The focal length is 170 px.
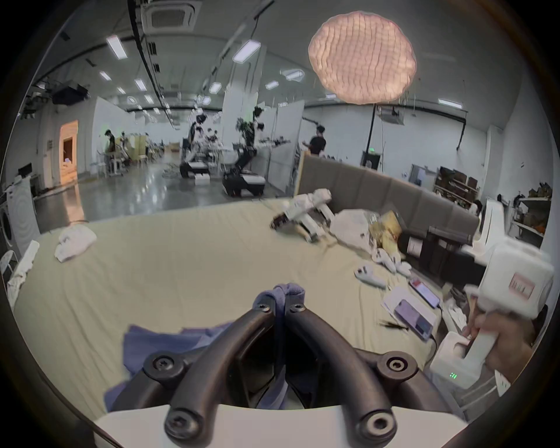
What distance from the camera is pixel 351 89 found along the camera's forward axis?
90.4 cm

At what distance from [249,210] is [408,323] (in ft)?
2.973

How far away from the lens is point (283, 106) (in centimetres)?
275.5

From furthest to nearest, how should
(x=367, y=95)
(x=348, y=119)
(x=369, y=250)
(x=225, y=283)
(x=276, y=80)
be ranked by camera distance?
(x=348, y=119) → (x=276, y=80) → (x=367, y=95) → (x=369, y=250) → (x=225, y=283)

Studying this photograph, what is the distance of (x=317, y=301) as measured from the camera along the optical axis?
417 millimetres

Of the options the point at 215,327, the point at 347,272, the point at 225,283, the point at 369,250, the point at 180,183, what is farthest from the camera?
the point at 180,183

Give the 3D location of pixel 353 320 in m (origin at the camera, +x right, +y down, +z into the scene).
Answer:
(0.193, 0.255, 0.363)

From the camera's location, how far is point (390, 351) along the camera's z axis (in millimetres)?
263

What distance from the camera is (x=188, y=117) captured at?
499.1cm

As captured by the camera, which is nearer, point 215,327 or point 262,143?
point 215,327

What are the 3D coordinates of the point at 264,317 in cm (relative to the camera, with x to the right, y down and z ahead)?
(-0.8, 4.9, 7.8)

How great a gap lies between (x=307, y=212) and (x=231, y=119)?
5.591 meters

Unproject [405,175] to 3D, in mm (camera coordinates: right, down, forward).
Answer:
(5345, -2080, 5561)

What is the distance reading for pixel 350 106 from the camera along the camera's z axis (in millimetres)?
5825

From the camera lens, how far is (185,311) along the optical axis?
0.311 m

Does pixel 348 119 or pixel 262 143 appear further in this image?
pixel 348 119

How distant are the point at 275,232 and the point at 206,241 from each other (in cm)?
30.7

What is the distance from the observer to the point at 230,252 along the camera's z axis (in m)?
0.558

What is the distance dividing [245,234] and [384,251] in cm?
61.2

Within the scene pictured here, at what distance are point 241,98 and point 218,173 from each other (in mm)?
3270

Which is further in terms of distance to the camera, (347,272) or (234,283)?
(347,272)

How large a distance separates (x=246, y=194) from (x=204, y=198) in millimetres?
664

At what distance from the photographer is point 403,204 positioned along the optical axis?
62.9 cm
